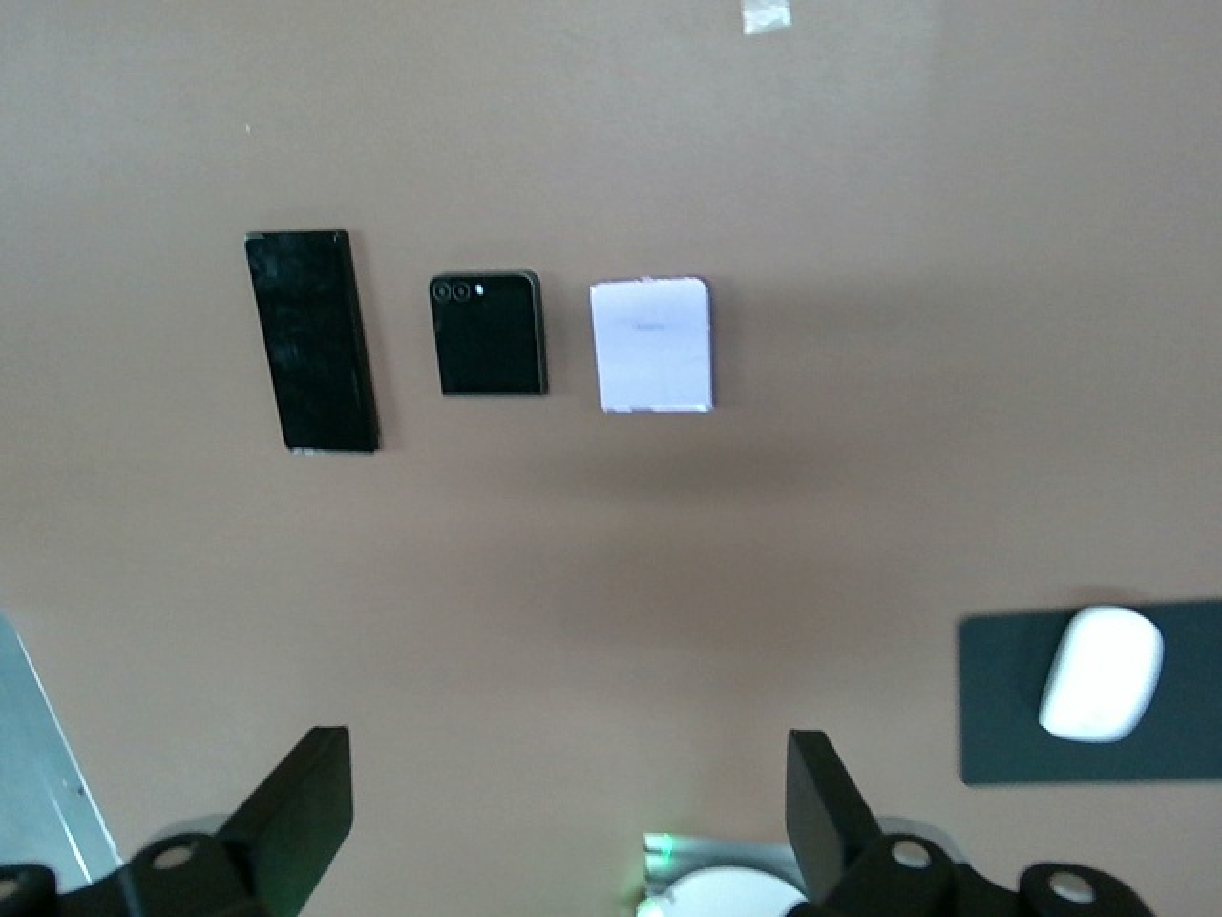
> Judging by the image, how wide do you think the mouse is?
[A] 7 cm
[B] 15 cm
[A] 7 cm
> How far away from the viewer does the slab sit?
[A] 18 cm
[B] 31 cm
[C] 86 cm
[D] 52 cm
[D] 52 cm
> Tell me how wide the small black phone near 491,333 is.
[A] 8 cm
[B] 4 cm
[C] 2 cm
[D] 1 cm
[A] 8 cm
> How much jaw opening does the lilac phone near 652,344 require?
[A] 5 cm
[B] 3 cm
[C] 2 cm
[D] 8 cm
[D] 8 cm
